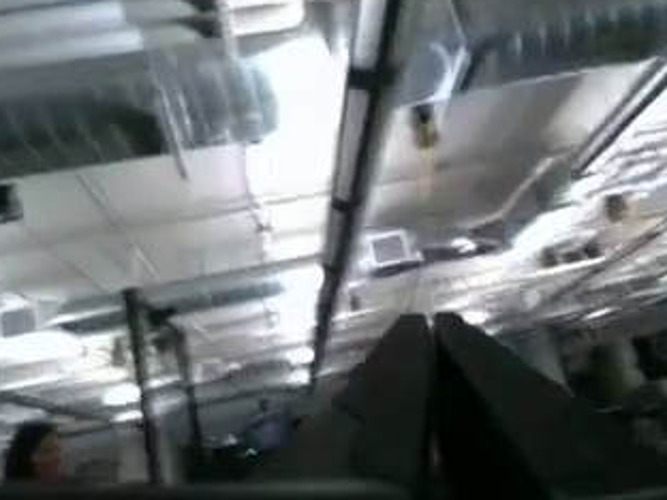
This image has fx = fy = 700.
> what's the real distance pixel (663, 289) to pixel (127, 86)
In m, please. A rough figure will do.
4.3
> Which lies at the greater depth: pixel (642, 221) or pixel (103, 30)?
pixel (642, 221)
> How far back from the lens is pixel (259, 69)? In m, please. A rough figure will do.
2.9
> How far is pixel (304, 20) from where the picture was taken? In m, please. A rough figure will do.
2.7
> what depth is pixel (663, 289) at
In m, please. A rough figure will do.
5.3
